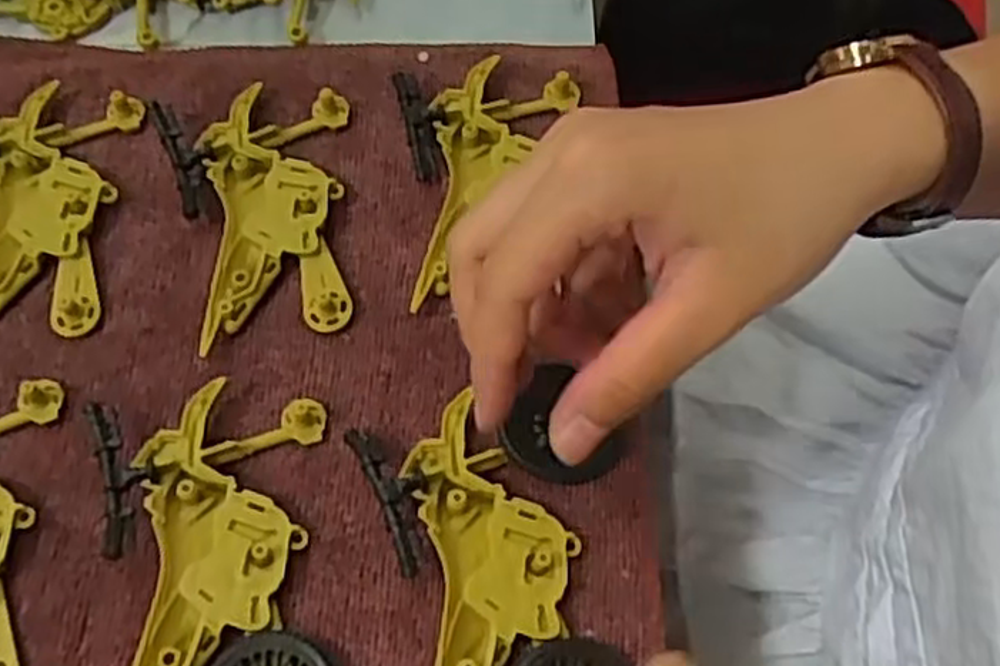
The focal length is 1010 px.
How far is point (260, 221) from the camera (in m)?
0.348
